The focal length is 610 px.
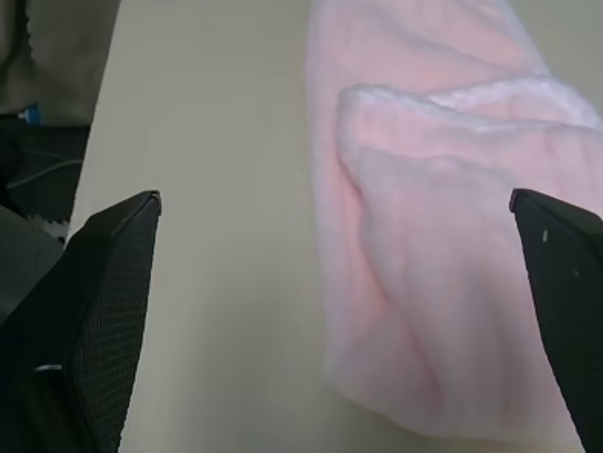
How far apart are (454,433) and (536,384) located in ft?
0.107

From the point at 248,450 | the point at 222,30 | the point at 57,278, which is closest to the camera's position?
the point at 57,278

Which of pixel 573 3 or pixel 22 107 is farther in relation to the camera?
pixel 22 107

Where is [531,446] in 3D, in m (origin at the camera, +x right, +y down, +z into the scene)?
(0.070, 0.067, 0.193)

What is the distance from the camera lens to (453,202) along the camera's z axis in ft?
0.749

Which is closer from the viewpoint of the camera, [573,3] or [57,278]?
[57,278]

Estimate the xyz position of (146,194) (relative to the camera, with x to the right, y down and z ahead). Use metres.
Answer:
(-0.032, -0.007, 0.123)

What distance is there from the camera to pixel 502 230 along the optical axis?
22.4 centimetres

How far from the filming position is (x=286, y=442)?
0.196 m

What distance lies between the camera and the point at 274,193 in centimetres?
26.3

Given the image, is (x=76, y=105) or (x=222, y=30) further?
(x=76, y=105)

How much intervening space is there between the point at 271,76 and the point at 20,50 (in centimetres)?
133.6

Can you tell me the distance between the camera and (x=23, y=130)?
1523 mm

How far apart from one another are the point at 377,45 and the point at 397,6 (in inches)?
1.36

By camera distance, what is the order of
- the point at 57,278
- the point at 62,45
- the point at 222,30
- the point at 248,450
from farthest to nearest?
the point at 62,45
the point at 222,30
the point at 248,450
the point at 57,278

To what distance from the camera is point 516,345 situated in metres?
0.211

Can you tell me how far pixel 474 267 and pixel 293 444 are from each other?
87 mm

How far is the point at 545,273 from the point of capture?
11.6 cm

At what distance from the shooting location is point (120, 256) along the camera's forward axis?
0.341 ft

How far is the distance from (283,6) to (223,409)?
25.1 centimetres

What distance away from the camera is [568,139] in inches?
9.15

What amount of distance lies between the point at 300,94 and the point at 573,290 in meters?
0.221

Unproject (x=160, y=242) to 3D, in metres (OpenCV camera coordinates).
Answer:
(-0.058, 0.006, 0.249)
